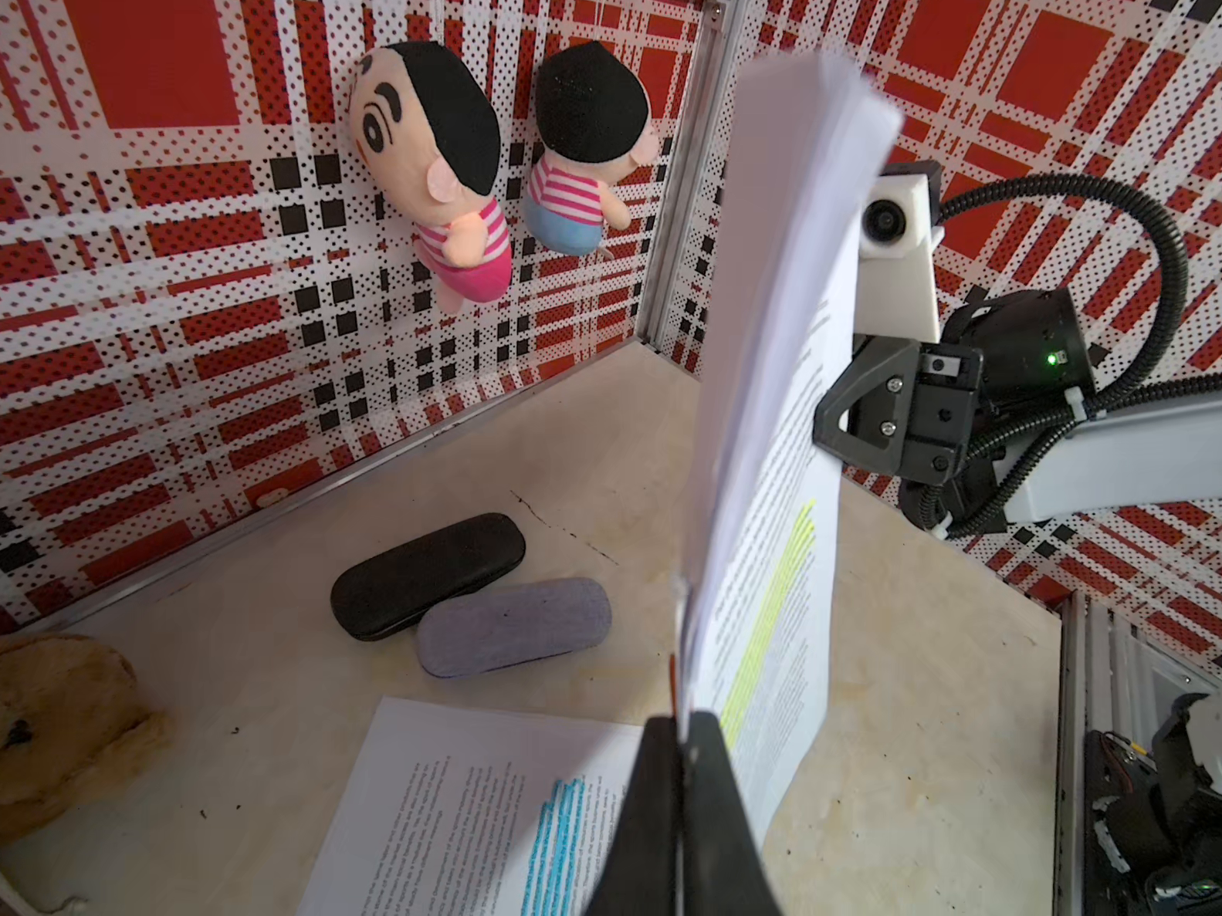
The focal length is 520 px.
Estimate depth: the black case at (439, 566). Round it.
about 46 centimeters
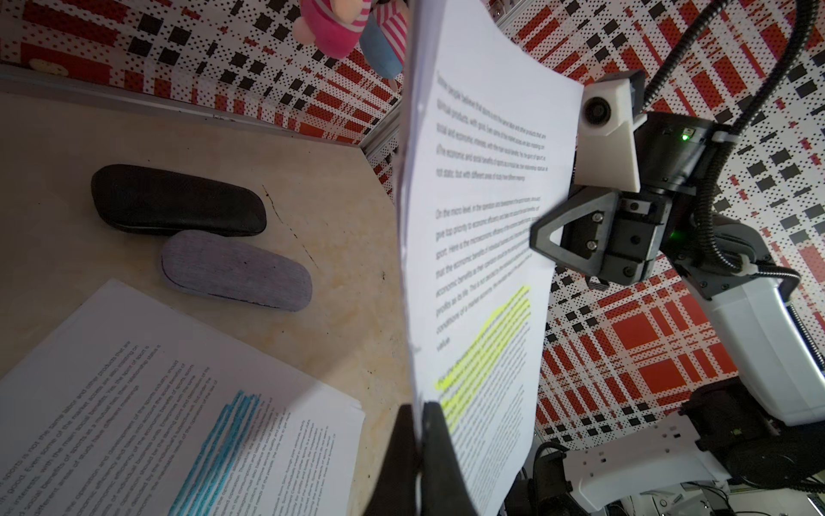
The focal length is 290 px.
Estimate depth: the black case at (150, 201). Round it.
about 28 centimeters
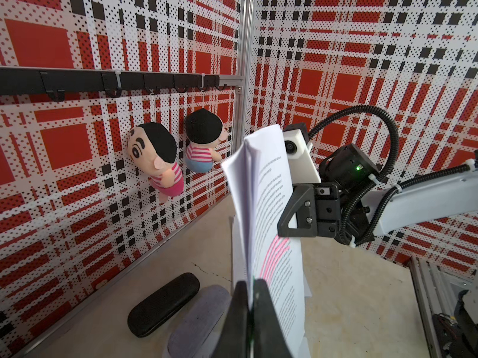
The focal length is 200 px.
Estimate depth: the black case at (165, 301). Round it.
about 45 centimeters
